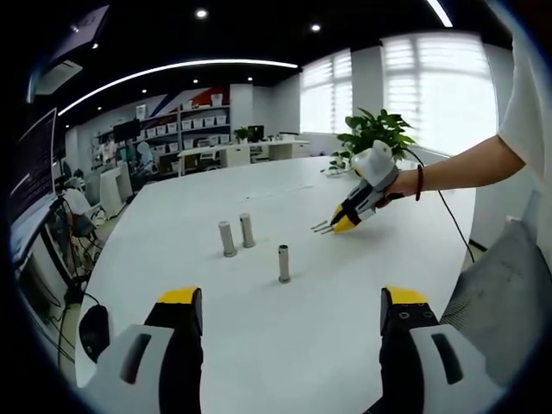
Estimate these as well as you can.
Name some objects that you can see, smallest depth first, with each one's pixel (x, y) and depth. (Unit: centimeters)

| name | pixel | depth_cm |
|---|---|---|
| white desk | [291, 311] | 21.4 |
| metal cylinder | [284, 276] | 26.1 |
| metal cylinder | [229, 250] | 31.6 |
| metal cylinder | [248, 241] | 34.4 |
| green potted plant | [366, 128] | 80.2 |
| white desk | [236, 154] | 294.4 |
| white storage bin | [172, 128] | 389.7 |
| white storage bin | [186, 124] | 406.9 |
| white storage bin | [216, 99] | 427.4 |
| white storage bin | [209, 122] | 436.1 |
| white storage bin | [221, 120] | 450.3 |

